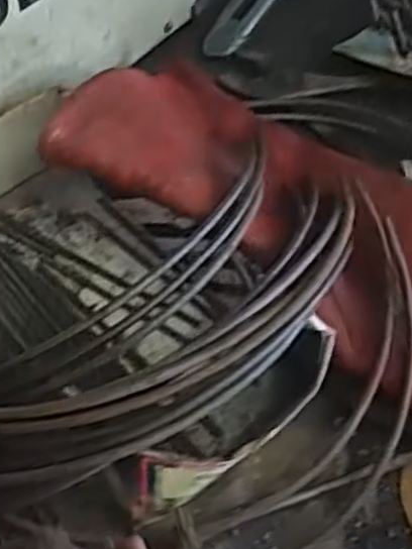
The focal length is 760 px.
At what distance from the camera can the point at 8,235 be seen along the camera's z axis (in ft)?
1.532

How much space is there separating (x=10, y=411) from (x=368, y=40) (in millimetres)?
387

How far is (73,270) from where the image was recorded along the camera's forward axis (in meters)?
0.455

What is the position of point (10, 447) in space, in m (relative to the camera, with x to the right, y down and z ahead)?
(-0.089, 0.079, 0.348)

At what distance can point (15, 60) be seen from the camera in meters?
0.445

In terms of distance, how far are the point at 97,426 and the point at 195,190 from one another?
0.438ft

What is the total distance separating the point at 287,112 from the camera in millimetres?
522

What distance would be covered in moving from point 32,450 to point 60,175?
20.7 centimetres

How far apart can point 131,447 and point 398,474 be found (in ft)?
0.484

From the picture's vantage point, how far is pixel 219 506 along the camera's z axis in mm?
390

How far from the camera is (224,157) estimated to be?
470mm

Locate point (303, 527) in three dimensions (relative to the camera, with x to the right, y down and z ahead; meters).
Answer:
(0.048, 0.126, 0.379)

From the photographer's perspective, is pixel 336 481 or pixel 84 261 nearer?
pixel 336 481

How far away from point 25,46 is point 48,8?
2.6 centimetres

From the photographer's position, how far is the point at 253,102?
523 mm

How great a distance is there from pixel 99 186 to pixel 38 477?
20.6cm

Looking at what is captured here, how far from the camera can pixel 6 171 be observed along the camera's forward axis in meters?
0.474

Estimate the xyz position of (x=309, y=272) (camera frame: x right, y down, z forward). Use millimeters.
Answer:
(50, -1, 364)

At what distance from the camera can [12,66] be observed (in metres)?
0.444
